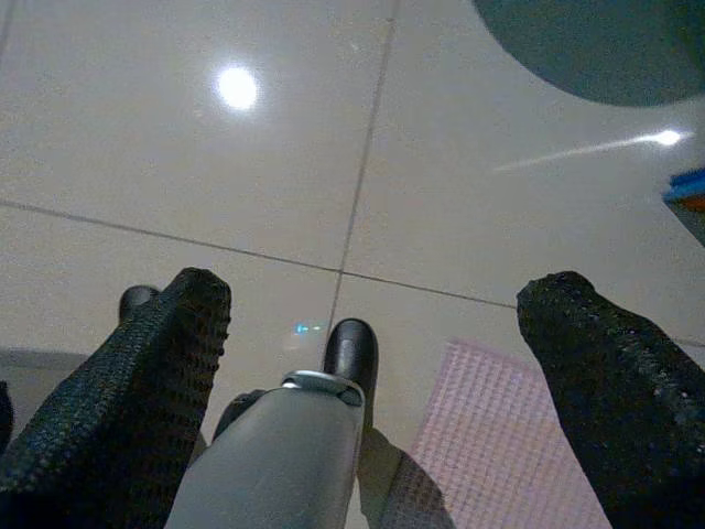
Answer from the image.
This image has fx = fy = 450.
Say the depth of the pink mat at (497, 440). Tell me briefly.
Somewhere near 61.5 cm.

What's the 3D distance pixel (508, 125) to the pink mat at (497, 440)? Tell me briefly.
About 44.0 cm, straight-line.

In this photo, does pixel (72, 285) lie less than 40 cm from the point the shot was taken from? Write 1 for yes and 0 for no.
0

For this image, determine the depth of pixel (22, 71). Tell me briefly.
66.3 cm or so.

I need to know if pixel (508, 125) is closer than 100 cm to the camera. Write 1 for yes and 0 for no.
1

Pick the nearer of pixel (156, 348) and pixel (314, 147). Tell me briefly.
Pixel (156, 348), it seems.

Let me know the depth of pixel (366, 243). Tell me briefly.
Close to 63.0 cm.

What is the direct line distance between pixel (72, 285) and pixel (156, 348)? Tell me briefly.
Close to 67.7 cm.

